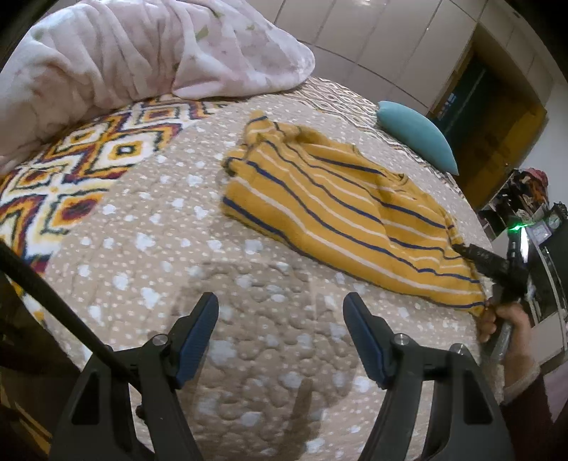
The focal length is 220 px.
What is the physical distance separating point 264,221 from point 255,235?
18mm

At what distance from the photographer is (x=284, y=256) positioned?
19.7 cm

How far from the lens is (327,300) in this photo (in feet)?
0.594

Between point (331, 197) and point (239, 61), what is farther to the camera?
point (239, 61)

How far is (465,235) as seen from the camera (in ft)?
1.332

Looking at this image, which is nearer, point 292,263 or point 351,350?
point 351,350

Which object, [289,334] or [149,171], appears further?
[149,171]

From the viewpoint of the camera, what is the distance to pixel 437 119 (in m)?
2.175

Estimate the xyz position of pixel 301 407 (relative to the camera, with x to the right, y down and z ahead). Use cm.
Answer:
(1.4, 11.9, 11.7)

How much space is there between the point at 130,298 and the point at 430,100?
8.263ft

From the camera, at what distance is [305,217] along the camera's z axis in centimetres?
20.2

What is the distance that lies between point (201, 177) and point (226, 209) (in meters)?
0.069

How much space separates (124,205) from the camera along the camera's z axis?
0.551 feet

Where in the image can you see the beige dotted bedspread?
(160, 231)

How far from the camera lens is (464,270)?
218mm

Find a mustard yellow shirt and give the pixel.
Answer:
[320,209]

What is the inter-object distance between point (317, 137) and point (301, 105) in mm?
314

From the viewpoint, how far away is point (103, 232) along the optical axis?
14.3cm

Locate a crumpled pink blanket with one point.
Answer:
(124,53)

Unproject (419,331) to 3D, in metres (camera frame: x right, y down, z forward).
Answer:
(0.151, 0.103, 0.188)

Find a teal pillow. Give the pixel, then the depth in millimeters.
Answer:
(415, 135), 664 millimeters
